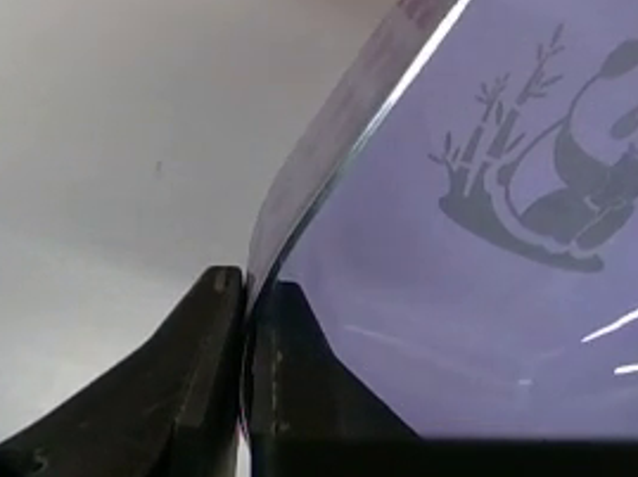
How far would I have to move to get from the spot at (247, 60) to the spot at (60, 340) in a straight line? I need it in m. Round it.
0.13

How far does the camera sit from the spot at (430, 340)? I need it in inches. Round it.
7

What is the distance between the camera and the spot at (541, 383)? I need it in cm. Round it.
20

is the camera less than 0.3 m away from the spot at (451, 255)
yes

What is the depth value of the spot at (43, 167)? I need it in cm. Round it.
34

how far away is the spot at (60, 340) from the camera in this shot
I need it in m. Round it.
0.36

